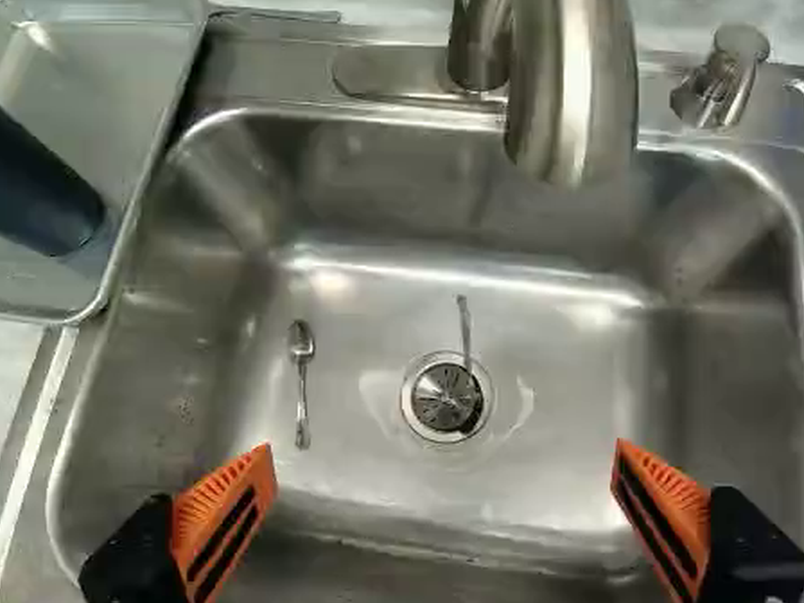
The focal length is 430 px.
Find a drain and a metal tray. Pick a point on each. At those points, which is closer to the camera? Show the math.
Drain: pixel (445, 401), depth ≈ 53.9 cm
Metal tray: pixel (90, 67), depth ≈ 39.9 cm
Compare the depths: 39.9 < 53.9
Closer: metal tray
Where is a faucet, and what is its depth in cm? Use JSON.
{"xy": [541, 15], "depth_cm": 15.1}
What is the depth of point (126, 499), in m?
0.352
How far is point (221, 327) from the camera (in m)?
0.478
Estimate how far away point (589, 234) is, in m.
0.480
